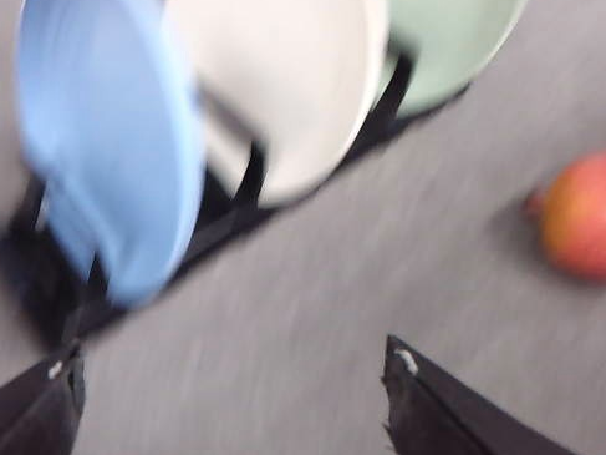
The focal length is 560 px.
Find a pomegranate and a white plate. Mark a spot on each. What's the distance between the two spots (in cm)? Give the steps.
Pomegranate: pixel (574, 211), depth ≈ 35.7 cm
White plate: pixel (275, 3), depth ≈ 40.4 cm
Difference in the image plane ≈ 23.7 cm
Depth difference = 40.4 - 35.7 = 4.7 cm
Distance = √(difference in the image plane² + depth difference²) = √(23.7² + 4.7²) = 24.2 cm
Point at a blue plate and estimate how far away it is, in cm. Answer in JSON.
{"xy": [110, 121], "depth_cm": 37.5}
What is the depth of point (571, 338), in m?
0.362
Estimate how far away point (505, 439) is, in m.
0.086
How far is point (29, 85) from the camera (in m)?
0.405
